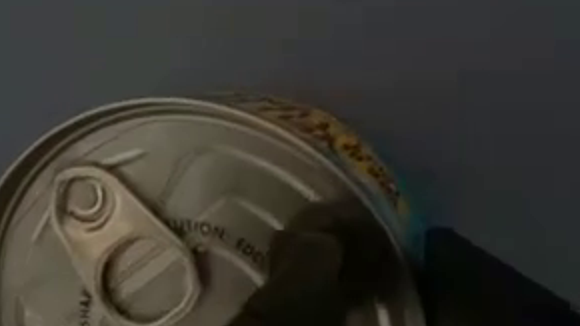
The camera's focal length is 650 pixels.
Prompt: Depth check: is the pull-tab tin at column 191, row 285 in front of the point at column 75, row 89 from the camera's point of view? True or false?
Response: True.

Prompt: Compare the point at column 565, row 125 with the point at column 339, row 177: which one is closer to the camera?
Response: The nearer one is the point at column 339, row 177.

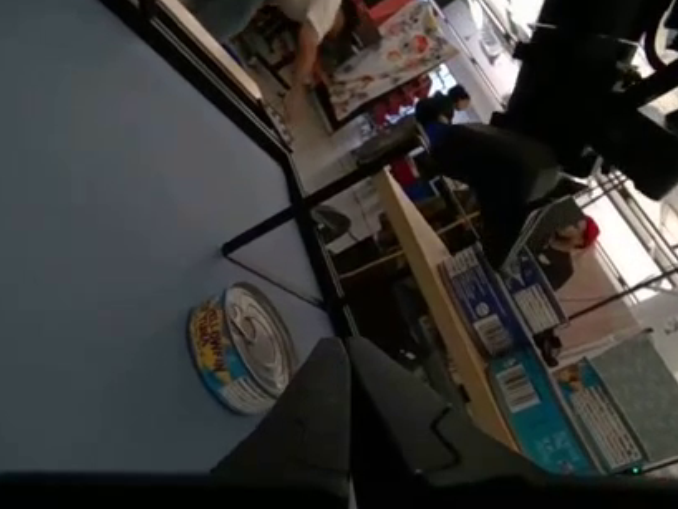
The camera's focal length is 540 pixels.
Prompt: Depth check: is the yellow-and-teal tin at column 242, row 347 in front of the point at column 179, row 209 from the camera's point of view? True or false?
Response: True.

Prompt: Compare the point at column 541, row 22 with the point at column 96, row 368: which one is closer to the camera?
Response: The nearer one is the point at column 96, row 368.

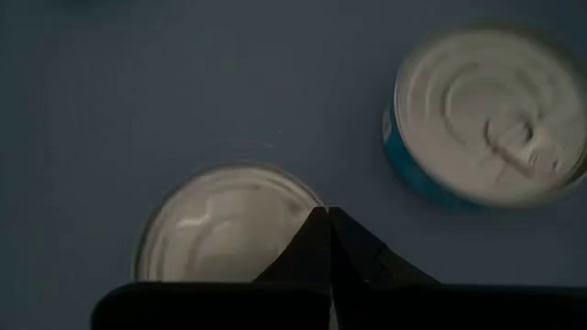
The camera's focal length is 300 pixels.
Prompt: Compare the point at column 224, row 149 with the point at column 433, row 102: which one is closer to the camera?
Response: The nearer one is the point at column 433, row 102.

